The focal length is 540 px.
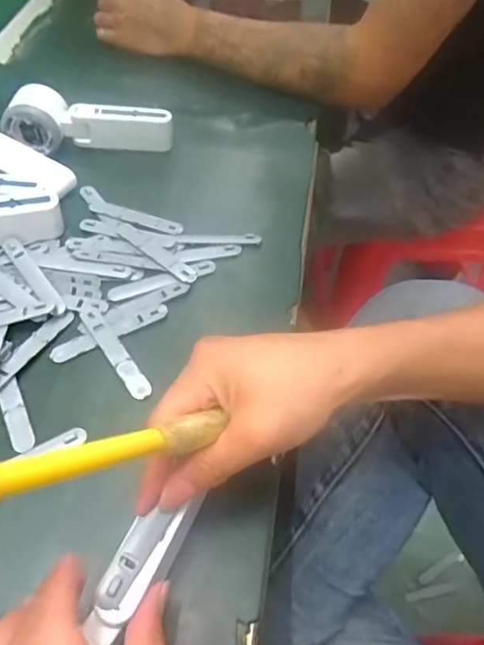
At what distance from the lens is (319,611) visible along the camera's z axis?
1.424 feet

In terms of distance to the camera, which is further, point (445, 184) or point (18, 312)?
point (445, 184)

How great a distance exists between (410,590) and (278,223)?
2.669ft

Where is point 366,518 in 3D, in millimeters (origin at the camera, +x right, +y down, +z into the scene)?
(93, 147, 418)

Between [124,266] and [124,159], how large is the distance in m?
0.16

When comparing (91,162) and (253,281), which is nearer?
(253,281)

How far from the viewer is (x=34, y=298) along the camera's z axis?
1.419ft

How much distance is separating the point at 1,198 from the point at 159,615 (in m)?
0.36

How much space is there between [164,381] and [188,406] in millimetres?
119

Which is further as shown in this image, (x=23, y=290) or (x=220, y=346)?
(x=23, y=290)

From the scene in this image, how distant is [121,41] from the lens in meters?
0.70

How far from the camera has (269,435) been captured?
0.29 m

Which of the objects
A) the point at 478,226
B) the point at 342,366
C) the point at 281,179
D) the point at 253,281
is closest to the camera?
the point at 342,366

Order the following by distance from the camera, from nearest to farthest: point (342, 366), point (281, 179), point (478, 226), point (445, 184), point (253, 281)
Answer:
point (342, 366) → point (253, 281) → point (281, 179) → point (445, 184) → point (478, 226)

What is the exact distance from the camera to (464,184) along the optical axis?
80.4cm

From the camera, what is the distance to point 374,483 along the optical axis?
1.385 ft

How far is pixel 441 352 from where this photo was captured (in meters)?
0.32

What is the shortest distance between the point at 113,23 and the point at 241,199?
35.6 cm

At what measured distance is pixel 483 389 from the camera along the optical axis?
1.112 feet

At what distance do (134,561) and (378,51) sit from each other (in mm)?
556

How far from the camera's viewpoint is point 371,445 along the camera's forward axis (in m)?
0.41

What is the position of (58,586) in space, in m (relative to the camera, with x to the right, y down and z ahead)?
(-0.080, 0.115, 0.242)

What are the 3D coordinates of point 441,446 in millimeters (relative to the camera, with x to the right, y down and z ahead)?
(145, 90, 405)
